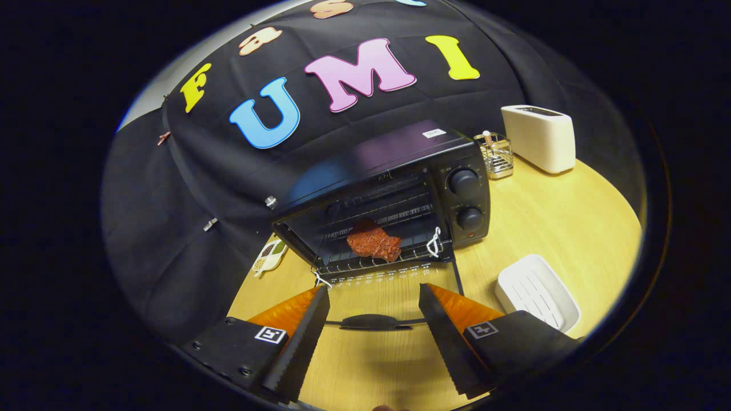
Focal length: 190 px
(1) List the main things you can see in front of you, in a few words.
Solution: Toaster oven, reddish-brown food, white tray, white box-shaped object, colorful letters, black cloth
(2) what is distance of the food near 374,241 to the camera
Answer in inches.
Solution: roughly 10.6 in
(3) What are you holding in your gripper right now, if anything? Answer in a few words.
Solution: Nothing, the gripper is empty.
(4) please estimate depth for the small dish near 269,257
Answer in inches.
Solution: roughly 20.0 in
(5) Along the viewing direction, how far away is the toaster oven door near 389,286, in inches?
Solution: roughly 11.1 in
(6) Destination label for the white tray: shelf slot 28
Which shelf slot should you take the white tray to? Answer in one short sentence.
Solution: The white tray should go to shelf slot 28.
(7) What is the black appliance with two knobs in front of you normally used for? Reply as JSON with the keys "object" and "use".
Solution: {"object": "toaster oven", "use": "toasting, baking or heating food"}
